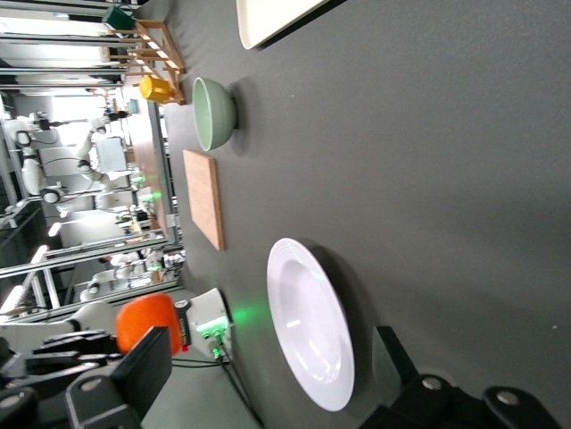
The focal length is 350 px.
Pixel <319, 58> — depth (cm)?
37.2 cm

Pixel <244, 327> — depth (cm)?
86.8 cm

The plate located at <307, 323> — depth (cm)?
49.3 cm

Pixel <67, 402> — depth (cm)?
10.1 cm

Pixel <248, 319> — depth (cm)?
81.1 cm

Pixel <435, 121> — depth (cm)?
25.5 cm

